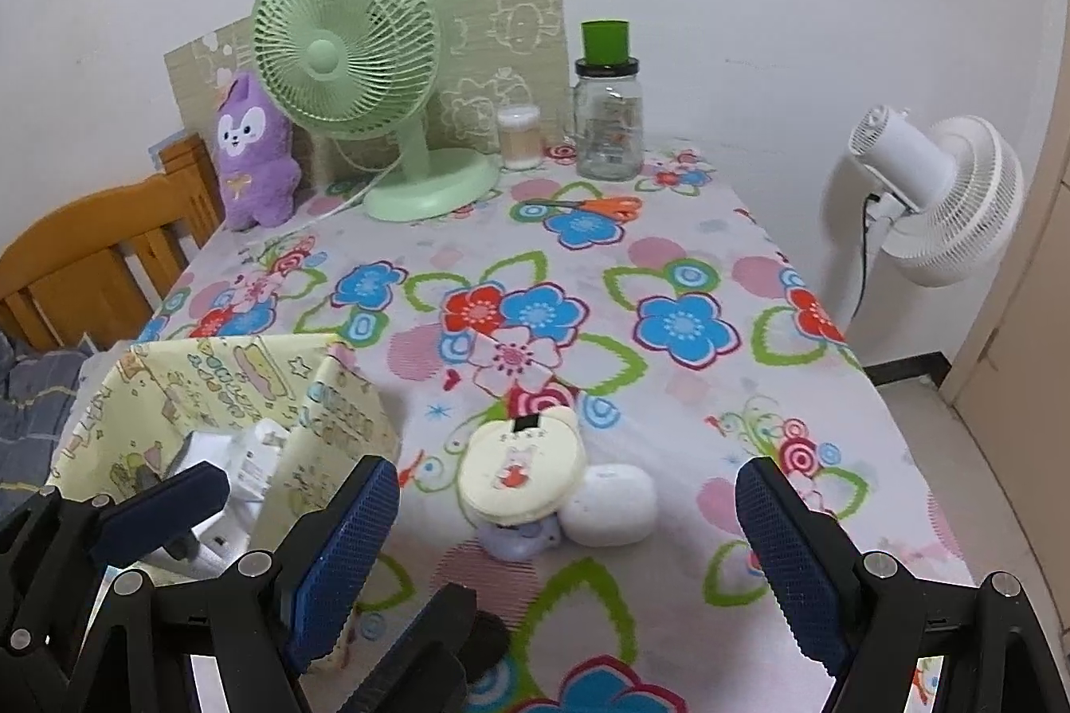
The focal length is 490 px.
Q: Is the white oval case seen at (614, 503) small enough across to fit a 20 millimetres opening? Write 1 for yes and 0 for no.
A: 0
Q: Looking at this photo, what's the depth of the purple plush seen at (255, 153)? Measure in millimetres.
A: 509 millimetres
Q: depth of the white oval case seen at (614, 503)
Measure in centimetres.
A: 23.9 centimetres
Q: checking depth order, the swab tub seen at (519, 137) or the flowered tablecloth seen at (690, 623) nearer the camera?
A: the flowered tablecloth
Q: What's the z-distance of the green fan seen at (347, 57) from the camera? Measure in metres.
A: 0.359 metres
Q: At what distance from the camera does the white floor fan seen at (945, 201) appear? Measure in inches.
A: 20.5 inches
